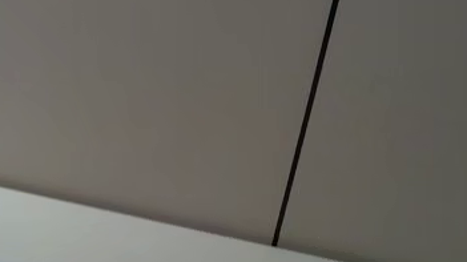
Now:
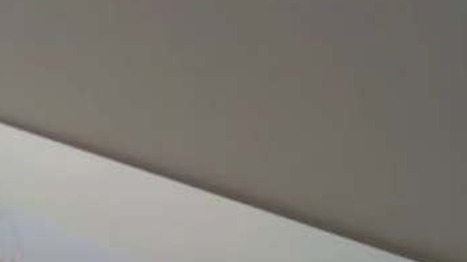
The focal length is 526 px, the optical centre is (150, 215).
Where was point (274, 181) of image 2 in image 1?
[14, 164]
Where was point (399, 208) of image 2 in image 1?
[106, 174]
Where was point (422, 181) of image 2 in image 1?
[115, 152]
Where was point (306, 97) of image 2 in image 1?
[22, 93]
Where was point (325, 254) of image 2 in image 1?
[53, 217]
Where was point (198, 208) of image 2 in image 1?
out of view
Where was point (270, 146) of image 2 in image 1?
[5, 136]
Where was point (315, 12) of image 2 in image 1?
[14, 26]
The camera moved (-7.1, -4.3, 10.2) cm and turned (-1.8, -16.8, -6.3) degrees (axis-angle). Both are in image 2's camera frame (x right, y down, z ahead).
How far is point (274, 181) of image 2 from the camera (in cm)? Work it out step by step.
Match in image 1: (14, 164)
Lens distortion: small
Without the rotation = (14, 164) rotated by (1.8, 16.8, 6.3) degrees = (178, 143)
Disparity in x = 178 - 274 = -96 px
Pixels from centre = 178 - 150 = 28 px
Depth = (focal length * move right - pixels from centre * move ahead) / disparity = (526 * (-7.1) - 28 * 10.2) / (-96) = (-3734.6 - 285.6) / (-96) = -4020.2 / (-96) = 41.9 cm
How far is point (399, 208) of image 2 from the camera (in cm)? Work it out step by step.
Match in image 1: (106, 174)
Lens distortion: small
Without the rotation = (106, 174) rotated by (1.8, 16.8, 6.3) degrees = (268, 160)
Disparity in x = 268 - 399 = -131 px
Pixels from centre = 268 - 150 = 118 px
Depth = (focal length * move right - pixels from centre * move ahead) / disparity = (526 * (-7.1) - 118 * 10.2) / (-131) = (-3734.6 - 1203.6) / (-131) = -4938.2 / (-131) = 37.7 cm
